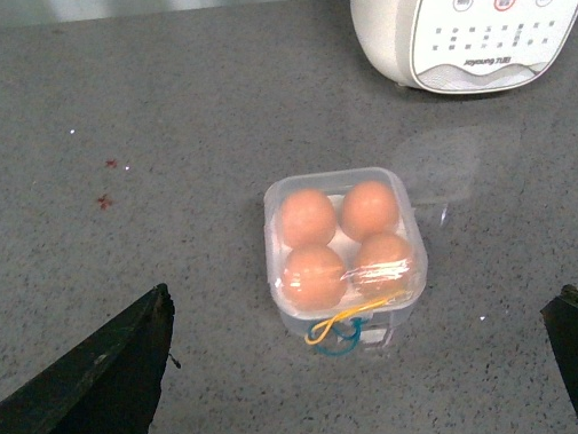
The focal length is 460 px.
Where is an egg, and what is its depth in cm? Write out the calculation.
Location: (370, 211)
Opposite edges: (341, 218), (395, 200)
Apparent span = √((395 − 341)² + (218 − 200)²) = 57 px
Physical span ≈ 3.8 cm
Depth = focal length × physical span ÷ apparent span = 460 × 3.8 ÷ 57 = 30.7 cm
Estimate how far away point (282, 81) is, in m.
0.505
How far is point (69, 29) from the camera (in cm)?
59.1
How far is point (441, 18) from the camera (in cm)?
39.7
